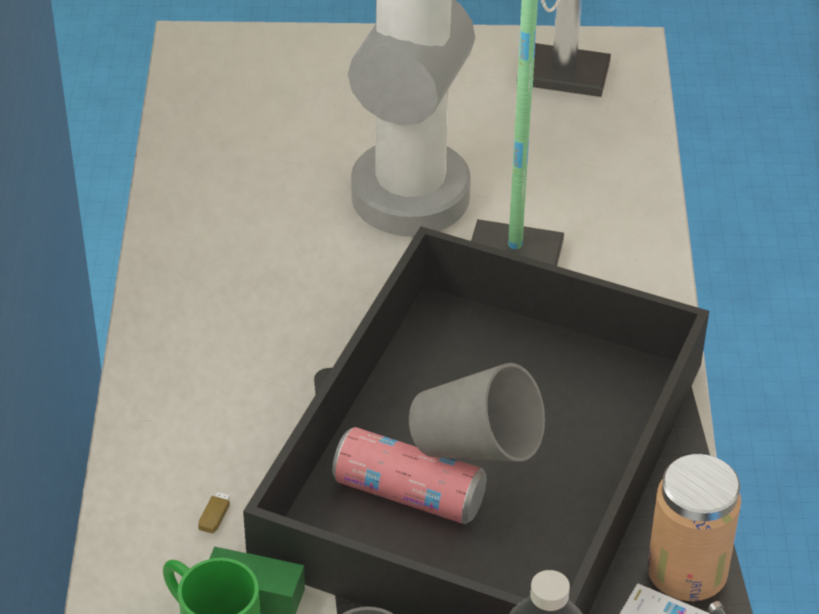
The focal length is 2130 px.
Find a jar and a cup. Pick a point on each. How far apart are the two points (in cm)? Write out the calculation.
Jar: at (694, 528), depth ≈ 180.5 cm
Cup: at (465, 418), depth ≈ 185.3 cm
Difference in the image plane ≈ 21.4 cm
Depth difference = 185.3 − 180.5 = 4.8 cm
Total distance = √(difference in the image plane² + depth difference²) = √(21.4² + 4.8²) = 21.9 cm
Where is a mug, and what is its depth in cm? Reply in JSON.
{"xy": [213, 587], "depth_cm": 183.6}
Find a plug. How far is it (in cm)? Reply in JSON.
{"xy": [213, 512], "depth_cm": 193.9}
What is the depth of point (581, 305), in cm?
208.6
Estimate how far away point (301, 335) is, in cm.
211.3
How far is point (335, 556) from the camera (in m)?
1.843
